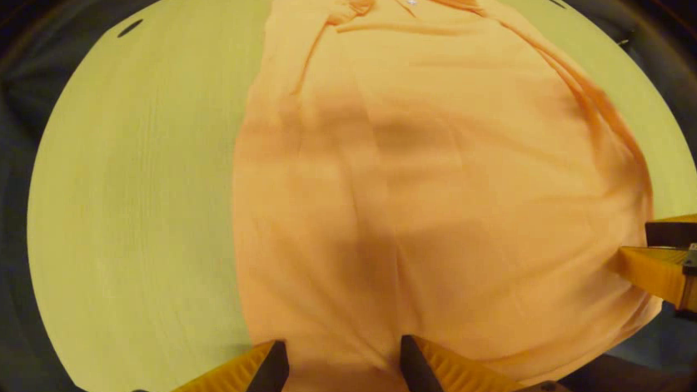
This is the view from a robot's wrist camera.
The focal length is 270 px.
the table located at <143, 200> depth value (centimetres)	15.2
camera-to-orange shirt located at <425, 175> distance (centimetres)	15.0
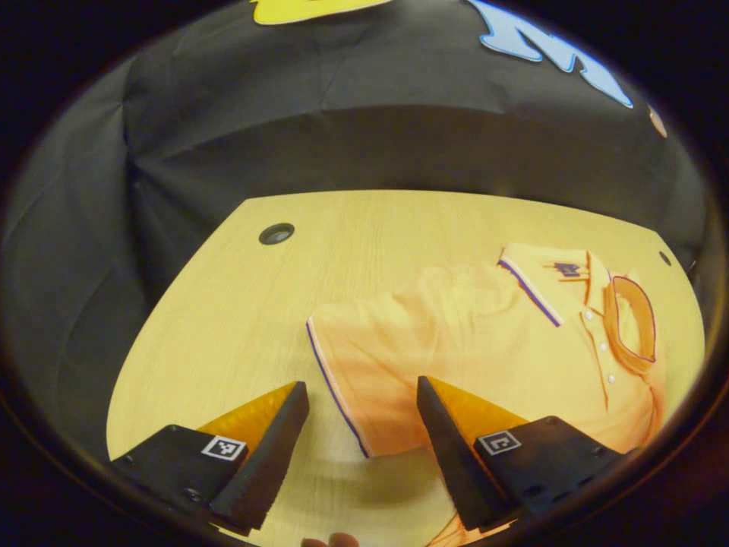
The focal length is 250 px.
the spot at <307, 141> depth value (centimetres)	36.7
camera-to-spot at <519, 382> distance (centimetres)	16.3
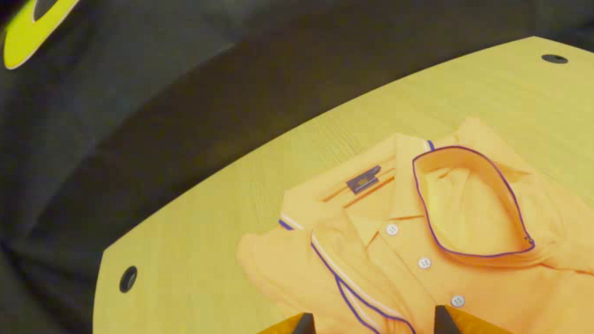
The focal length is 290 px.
the collar located at <406, 177> depth value (centimetres)	24.0
camera-to-spot at <279, 195> distance (centimetres)	34.4
